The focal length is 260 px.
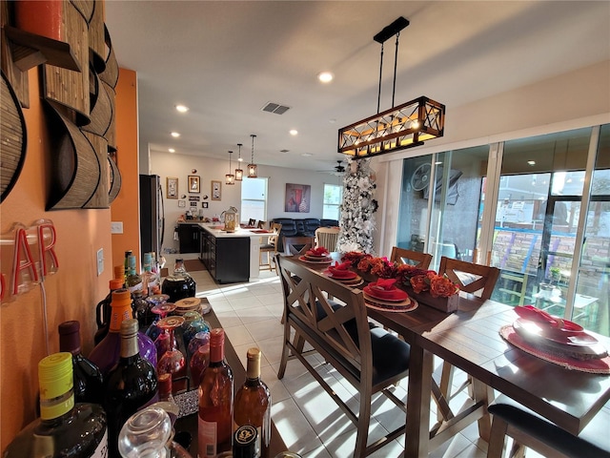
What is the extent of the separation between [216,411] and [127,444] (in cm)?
24

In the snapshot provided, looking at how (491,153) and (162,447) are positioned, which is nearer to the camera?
(162,447)

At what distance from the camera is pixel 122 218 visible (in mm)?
2773

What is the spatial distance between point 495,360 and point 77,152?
1.61 meters

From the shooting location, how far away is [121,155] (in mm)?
2676

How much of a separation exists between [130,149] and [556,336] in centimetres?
360

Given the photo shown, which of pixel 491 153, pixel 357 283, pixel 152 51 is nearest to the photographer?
pixel 357 283

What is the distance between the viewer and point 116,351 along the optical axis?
71 cm

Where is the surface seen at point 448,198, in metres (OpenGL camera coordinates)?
(2.03, 0.42, -3.63)

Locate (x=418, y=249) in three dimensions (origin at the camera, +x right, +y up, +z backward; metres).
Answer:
(1.78, -0.32, -4.02)

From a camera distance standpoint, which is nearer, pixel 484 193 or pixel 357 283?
pixel 357 283

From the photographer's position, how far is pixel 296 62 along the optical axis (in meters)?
2.32

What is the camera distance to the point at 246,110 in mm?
3570

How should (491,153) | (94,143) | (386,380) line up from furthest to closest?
1. (491,153)
2. (386,380)
3. (94,143)

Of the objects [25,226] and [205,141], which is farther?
[205,141]

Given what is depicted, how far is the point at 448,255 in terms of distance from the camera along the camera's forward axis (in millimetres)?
3607

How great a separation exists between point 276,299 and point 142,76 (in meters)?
3.18

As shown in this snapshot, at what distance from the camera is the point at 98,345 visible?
0.73 meters

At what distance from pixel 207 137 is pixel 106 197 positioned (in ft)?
15.1

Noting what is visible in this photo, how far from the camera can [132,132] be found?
270 centimetres

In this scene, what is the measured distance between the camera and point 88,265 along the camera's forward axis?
1.05 m

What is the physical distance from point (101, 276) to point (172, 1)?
1.75m

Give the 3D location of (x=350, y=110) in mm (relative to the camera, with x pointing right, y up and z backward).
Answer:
(606, 1588, -3434)
